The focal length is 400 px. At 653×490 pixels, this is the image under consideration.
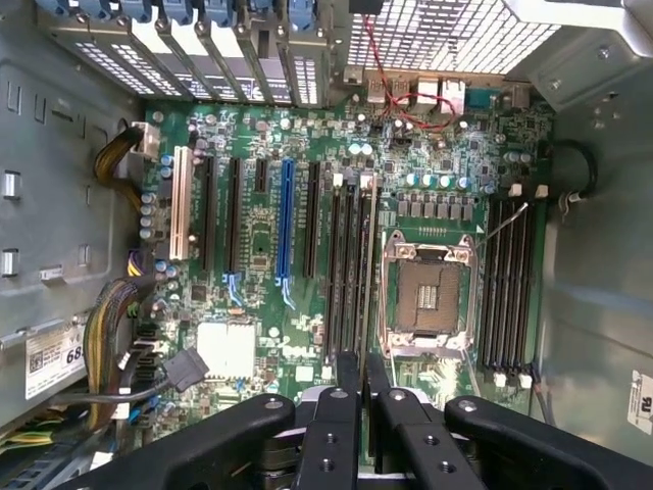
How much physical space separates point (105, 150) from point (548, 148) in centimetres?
32.0

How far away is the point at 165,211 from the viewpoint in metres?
0.31

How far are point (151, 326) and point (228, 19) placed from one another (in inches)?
8.97

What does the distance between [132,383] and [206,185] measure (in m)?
0.16

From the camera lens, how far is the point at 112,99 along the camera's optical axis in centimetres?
27.7

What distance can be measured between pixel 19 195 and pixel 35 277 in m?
0.04

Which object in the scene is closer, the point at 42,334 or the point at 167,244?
the point at 42,334

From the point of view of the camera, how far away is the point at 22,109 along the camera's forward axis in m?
0.20

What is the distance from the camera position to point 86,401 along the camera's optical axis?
0.764 ft

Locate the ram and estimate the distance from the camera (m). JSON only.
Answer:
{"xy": [365, 265], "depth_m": 0.316}

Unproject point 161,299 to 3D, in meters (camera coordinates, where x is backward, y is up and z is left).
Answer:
(-0.316, -0.039, 0.129)

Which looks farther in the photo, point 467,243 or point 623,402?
point 467,243

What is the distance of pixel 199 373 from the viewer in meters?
0.26

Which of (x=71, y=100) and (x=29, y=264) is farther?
(x=71, y=100)

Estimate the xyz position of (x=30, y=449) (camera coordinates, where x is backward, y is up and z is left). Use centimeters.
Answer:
(-25.6, -12.9, 19.0)

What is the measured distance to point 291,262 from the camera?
1.037 feet

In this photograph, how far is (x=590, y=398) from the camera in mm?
263

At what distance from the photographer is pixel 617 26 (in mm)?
185

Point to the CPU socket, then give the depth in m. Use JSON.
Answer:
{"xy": [429, 295], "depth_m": 0.318}
